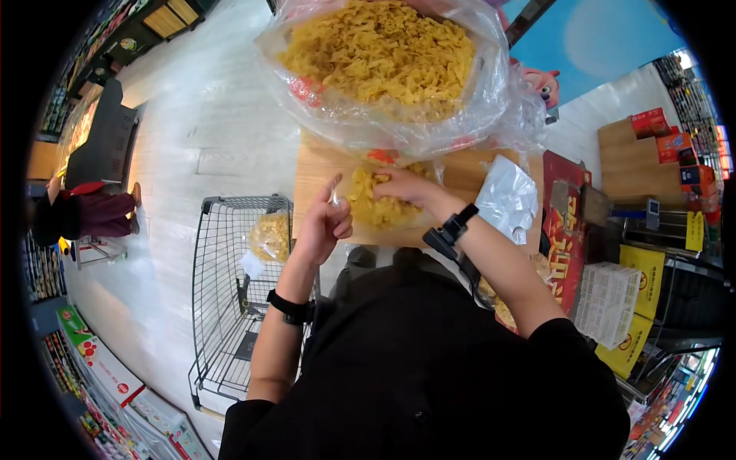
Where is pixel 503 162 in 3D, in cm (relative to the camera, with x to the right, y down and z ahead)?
(38.8, -22.1, 64.9)

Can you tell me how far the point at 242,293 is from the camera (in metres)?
0.97

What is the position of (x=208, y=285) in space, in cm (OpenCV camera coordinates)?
(-66.2, 20.6, 71.3)

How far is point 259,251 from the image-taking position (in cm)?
80.7

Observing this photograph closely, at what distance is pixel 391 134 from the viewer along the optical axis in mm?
274

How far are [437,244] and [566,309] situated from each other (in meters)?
2.30

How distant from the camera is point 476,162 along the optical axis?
65.1 centimetres

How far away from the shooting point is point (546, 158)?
1.60 metres

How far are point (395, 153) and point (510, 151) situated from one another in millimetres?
552

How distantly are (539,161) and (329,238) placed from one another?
0.76m

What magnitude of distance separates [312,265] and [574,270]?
7.982 ft

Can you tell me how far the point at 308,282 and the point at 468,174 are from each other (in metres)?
0.55

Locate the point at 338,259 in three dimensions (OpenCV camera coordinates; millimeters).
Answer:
(-258, 168, 1428)

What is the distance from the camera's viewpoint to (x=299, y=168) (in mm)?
622

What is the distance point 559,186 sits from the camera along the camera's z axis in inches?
62.87

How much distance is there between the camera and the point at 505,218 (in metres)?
0.65

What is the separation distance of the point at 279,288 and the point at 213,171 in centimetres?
150.5

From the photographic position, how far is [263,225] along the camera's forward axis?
80.3cm
